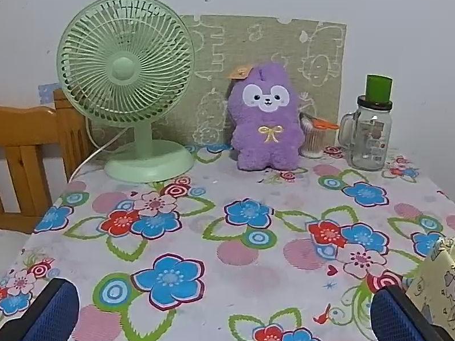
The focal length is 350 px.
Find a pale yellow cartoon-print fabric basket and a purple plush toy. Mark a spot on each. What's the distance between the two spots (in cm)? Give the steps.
Pale yellow cartoon-print fabric basket: pixel (440, 291), depth ≈ 27.1 cm
Purple plush toy: pixel (268, 136), depth ≈ 64.7 cm
Gap across the image ≈ 21.9 cm
Depth gap = 64.7 - 27.1 = 37.6 cm
Total distance = √(gap across the image² + depth gap²) = √(21.9² + 37.6²) = 43.5 cm
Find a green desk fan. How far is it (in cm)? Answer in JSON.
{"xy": [125, 53], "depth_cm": 47.9}
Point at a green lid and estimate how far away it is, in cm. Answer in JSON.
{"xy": [376, 84], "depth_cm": 61.1}
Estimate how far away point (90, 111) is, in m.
0.533
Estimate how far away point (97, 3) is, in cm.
45.0
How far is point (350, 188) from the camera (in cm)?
60.4
